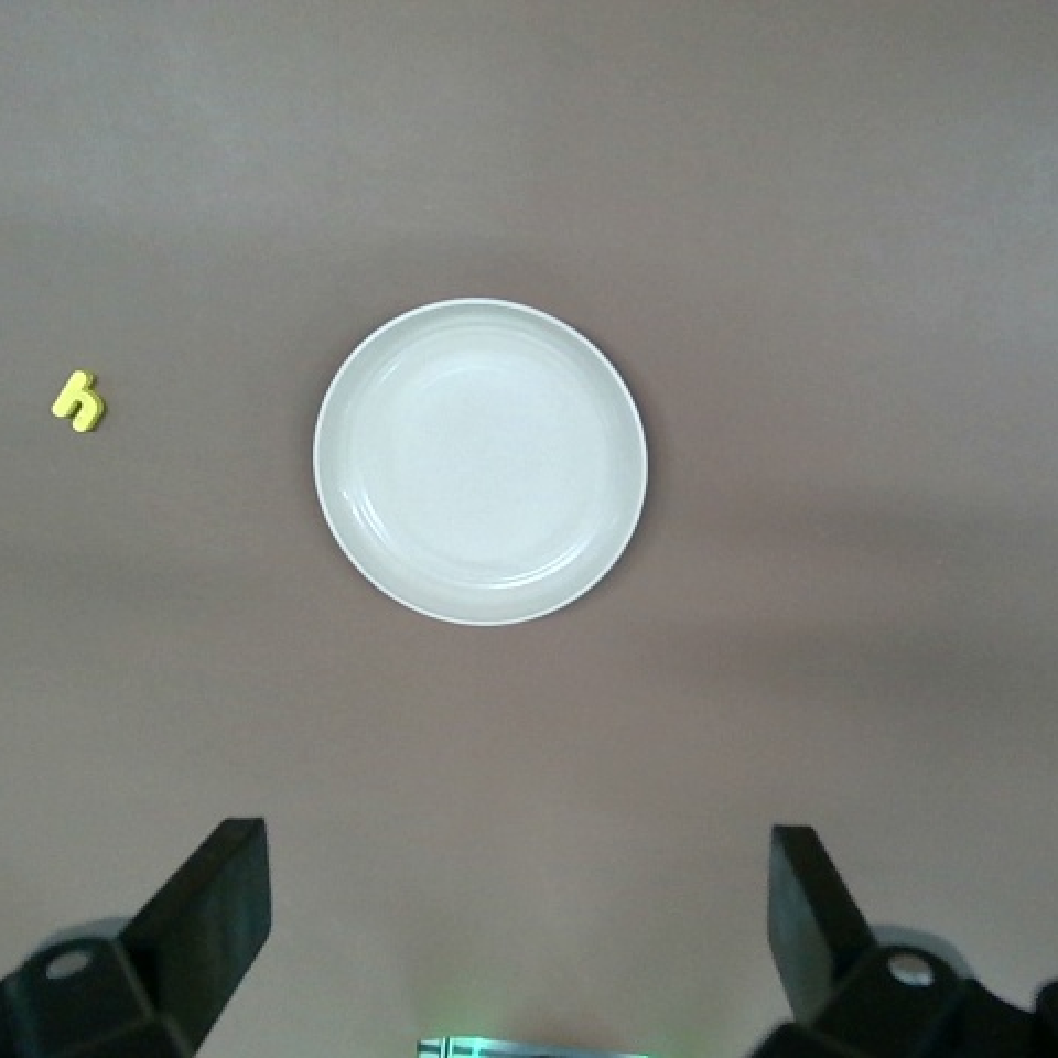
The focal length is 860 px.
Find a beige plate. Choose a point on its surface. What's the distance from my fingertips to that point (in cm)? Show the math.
Where the fingertips would meet: at (526, 843), depth ~ 16.4 cm
Beige plate: at (481, 461), depth ~ 52.9 cm
Forward = object depth - fingertip depth = 52.9 - 16.4 = 36.5 cm
Right of the fingertips ~ -5.2 cm
Down from the fingertips ~ -10.4 cm
Total distance = sqrt(forward**2 + right**2 + down**2) = sqrt(36.5**2 + (-5.2)**2 + (-10.4)**2) = 38.3 cm
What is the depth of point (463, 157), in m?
0.484
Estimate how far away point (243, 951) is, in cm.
13.9
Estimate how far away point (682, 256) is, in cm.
49.8
